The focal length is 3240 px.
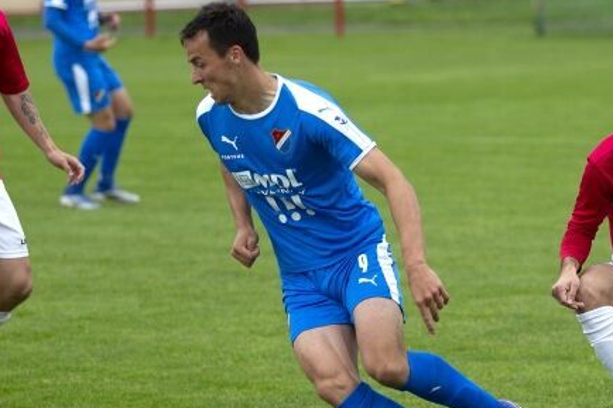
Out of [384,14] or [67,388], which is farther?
[384,14]

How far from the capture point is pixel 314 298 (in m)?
12.2

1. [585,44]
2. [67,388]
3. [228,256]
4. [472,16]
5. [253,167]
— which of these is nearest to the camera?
[253,167]

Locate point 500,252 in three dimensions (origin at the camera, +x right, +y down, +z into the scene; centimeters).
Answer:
(138, 34, 2307)

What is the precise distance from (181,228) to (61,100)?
20274 mm

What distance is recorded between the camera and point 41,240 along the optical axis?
982 inches

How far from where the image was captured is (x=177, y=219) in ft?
87.3

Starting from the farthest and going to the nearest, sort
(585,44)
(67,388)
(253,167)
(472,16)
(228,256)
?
(472,16) > (585,44) > (228,256) > (67,388) > (253,167)

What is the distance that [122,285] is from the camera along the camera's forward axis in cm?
2135

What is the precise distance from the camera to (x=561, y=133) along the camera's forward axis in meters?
35.6

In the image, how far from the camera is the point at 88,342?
59.5 ft

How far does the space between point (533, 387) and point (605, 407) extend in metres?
0.81

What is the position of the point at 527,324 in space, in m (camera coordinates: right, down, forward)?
(1.26, 0.69, 18.50)

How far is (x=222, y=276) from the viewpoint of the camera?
72.1 ft

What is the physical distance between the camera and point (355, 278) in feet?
39.3

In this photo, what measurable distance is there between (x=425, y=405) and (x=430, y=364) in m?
3.26

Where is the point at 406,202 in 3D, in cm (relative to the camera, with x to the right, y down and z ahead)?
(35, 0, 1124)

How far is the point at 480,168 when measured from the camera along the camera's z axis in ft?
103

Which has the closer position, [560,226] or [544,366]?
[544,366]

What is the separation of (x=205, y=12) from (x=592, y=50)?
1814 inches

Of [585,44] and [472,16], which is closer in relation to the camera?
[585,44]

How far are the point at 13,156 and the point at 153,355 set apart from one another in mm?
17819

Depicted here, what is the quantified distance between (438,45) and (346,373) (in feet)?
164
